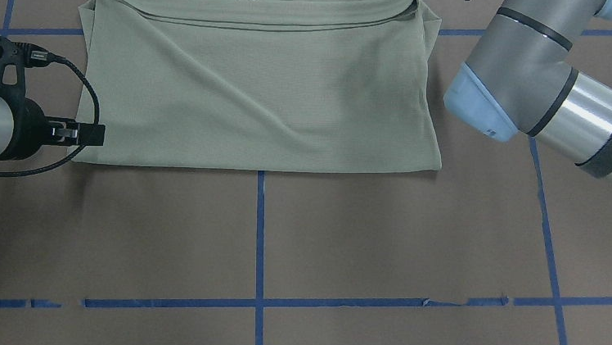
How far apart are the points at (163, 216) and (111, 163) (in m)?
0.108
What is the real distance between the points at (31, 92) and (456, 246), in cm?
65.6
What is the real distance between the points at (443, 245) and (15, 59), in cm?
59.5
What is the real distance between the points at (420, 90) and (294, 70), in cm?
18.7
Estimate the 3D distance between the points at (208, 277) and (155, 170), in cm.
16.7
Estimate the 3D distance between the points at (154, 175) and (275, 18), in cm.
30.3
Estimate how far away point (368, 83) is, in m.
0.848
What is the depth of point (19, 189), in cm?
80.8
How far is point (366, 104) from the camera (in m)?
0.826
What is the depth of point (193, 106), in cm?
83.3
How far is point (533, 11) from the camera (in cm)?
51.4
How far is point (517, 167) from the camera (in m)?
0.823
